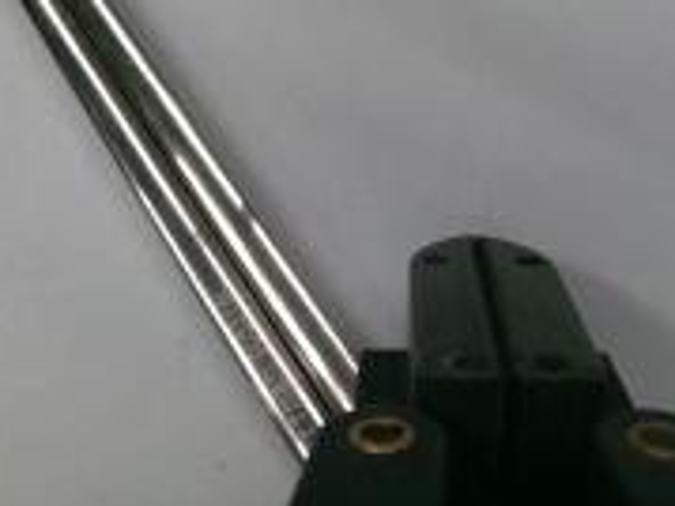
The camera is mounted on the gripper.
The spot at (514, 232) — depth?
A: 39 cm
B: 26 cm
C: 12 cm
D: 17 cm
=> C
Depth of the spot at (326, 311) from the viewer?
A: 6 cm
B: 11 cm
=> B
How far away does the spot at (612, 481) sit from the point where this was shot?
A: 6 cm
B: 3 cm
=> A
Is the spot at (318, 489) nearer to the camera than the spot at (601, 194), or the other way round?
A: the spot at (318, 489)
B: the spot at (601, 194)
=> A
